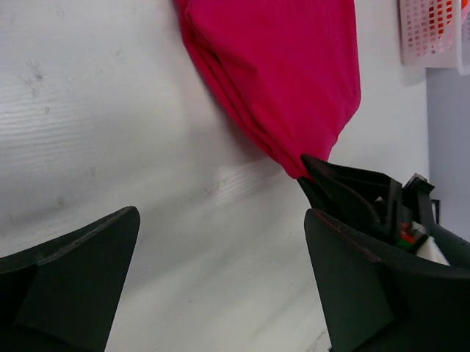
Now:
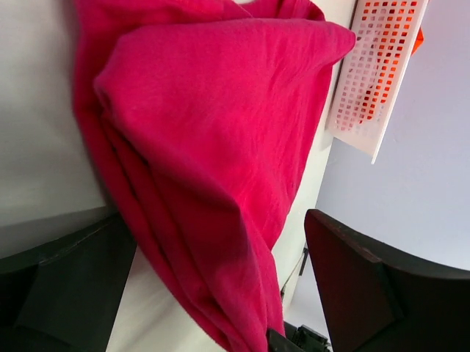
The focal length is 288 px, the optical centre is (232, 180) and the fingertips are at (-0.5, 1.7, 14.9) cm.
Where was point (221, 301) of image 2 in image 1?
[259, 121]
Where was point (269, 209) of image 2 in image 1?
[320, 97]
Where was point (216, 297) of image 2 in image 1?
[257, 120]
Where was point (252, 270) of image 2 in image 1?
[276, 106]
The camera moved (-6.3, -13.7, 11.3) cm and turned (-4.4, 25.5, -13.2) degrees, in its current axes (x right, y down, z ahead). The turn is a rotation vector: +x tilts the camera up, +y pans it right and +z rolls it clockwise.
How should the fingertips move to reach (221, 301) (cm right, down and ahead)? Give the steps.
In image 1: (259, 121)
Lens distortion: small
Corrected for the turn = (259, 121) rotated by (4.4, -25.5, 13.2) degrees = (144, 87)
Disparity in y = 87 - 301 = -214 px
Pixels from centre = 87 - 180 = -93 px
Depth = (focal length * move down - pixels from centre * move ahead) / disparity = (288 * (-13.7) - (-93) * 11.3) / (-214) = (-3945.6 - (-1050.9)) / (-214) = -2894.7 / (-214) = 13.5 cm
Right of the camera = (x - centre x) * depth / focal length = (221 - 232) * 13.5 / 288 = -0.5 cm
Down from the camera = (y - centre y) * depth / focal length = (301 - 180) * 13.5 / 288 = 5.7 cm
From the fingertips = (right, down, depth) - fingertips = (-0.5, 5.7, 13.5) - (-0.5, 1.7, 14.9) = (0.0, 4.0, -1.4) cm
Between the fingers? maybe
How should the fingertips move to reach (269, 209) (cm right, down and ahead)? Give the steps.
In image 1: (320, 97)
Lens distortion: small
Corrected for the turn = (320, 97) rotated by (4.4, -25.5, 13.2) degrees = (209, 84)
Disparity in y = 84 - 209 = -125 px
Pixels from centre = 84 - 180 = -96 px
Depth = (focal length * move down - pixels from centre * move ahead) / disparity = (288 * (-13.7) - (-96) * 11.3) / (-125) = (-3945.6 - (-1084.8)) / (-125) = -2860.8 / (-125) = 22.9 cm
Right of the camera = (x - centre x) * depth / focal length = (269 - 232) * 22.9 / 288 = 2.9 cm
Down from the camera = (y - centre y) * depth / focal length = (209 - 180) * 22.9 / 288 = 2.3 cm
From the fingertips = (right, down, depth) - fingertips = (2.9, 2.3, 22.9) - (-0.5, 1.7, 14.9) = (3.4, 0.6, 8.0) cm
Between the fingers? no
